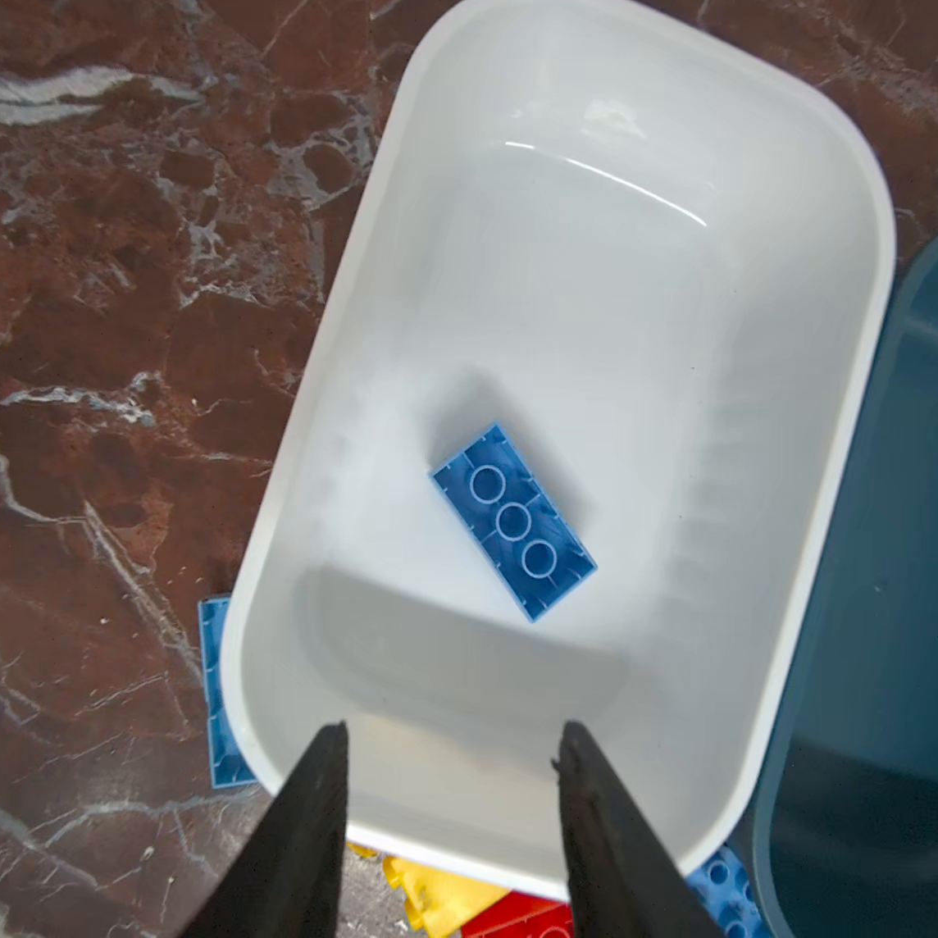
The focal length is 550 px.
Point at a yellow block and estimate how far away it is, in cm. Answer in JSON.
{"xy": [446, 899], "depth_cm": 19.0}
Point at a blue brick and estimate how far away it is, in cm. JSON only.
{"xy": [539, 557], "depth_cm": 20.2}
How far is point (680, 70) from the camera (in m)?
0.191
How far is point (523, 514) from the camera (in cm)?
20.2
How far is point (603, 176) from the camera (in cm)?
22.8
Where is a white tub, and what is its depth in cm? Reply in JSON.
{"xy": [615, 280], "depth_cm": 22.9}
